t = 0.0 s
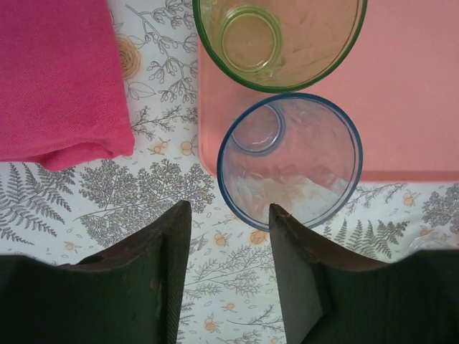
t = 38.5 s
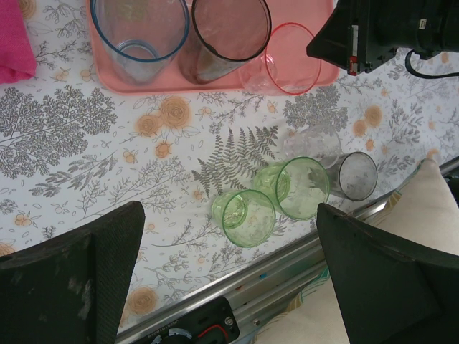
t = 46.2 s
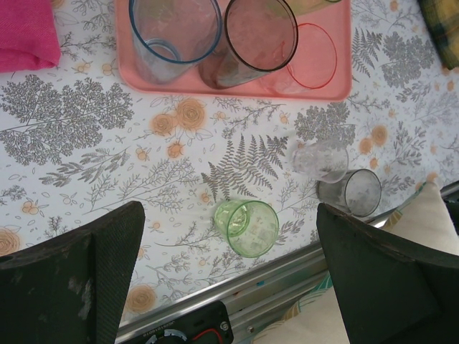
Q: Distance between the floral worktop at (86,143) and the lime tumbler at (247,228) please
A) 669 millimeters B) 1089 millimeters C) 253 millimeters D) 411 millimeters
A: C
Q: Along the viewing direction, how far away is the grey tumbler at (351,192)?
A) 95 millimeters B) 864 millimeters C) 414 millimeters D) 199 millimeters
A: C
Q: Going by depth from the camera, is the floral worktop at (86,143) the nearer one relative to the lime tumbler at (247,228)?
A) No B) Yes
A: B
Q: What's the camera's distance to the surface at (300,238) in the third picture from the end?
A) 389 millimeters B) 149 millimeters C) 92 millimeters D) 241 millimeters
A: C
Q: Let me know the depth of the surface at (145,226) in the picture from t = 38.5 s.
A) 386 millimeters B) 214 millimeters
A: A
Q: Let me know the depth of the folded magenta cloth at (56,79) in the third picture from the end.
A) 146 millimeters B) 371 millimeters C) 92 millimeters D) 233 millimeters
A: D
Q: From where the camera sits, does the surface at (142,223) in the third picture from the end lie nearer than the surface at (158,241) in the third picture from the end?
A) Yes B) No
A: B
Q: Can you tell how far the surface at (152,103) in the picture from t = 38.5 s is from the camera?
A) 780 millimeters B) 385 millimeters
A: B
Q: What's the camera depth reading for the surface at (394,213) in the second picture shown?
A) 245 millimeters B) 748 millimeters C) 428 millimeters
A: C
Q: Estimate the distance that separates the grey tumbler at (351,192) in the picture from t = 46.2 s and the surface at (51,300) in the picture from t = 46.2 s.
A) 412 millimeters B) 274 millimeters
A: A
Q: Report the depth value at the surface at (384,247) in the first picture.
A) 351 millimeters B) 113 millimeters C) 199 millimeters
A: A
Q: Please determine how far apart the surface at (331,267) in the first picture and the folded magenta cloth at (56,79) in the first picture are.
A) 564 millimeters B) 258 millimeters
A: B
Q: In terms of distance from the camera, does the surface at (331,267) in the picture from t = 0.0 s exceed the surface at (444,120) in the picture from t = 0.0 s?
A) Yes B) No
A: B
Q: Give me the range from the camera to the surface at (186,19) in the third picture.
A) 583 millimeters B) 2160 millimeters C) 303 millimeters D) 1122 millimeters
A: C
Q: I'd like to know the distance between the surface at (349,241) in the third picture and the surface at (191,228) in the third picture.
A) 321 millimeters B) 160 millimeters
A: A
